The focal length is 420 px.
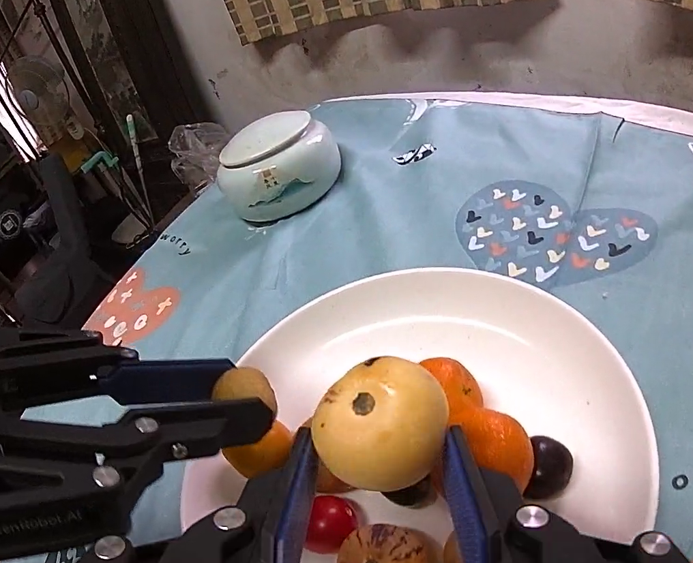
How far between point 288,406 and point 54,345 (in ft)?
0.506

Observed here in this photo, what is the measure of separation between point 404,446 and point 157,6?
5.421 feet

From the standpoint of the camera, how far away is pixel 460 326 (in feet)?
0.813

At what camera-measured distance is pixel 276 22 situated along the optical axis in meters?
0.973

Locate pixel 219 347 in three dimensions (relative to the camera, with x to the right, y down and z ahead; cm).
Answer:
(-10.3, 5.2, 32.7)

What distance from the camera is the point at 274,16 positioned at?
0.955 meters

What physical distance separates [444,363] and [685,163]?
337 mm

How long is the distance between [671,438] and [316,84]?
126.9 centimetres

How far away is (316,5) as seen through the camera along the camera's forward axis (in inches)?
36.52

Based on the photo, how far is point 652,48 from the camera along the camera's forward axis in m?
0.609

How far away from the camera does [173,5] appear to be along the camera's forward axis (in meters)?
1.197

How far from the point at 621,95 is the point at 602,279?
779 millimetres

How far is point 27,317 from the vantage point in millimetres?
1562

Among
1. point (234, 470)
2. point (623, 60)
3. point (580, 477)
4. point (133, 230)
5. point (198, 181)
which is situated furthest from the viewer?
point (133, 230)

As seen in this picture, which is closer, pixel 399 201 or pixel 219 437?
pixel 219 437

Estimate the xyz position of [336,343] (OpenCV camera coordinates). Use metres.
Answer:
(-0.007, 0.040, 0.275)

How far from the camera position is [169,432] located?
0.382ft

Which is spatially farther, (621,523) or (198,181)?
(198,181)

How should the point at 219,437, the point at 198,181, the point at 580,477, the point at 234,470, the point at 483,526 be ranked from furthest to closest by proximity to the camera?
the point at 198,181 > the point at 234,470 > the point at 580,477 > the point at 219,437 > the point at 483,526

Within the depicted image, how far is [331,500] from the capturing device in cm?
18.3

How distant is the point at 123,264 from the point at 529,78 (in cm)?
191.0

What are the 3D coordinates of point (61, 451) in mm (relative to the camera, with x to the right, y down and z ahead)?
(-78, 42, 86)

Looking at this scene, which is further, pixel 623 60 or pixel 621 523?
pixel 623 60
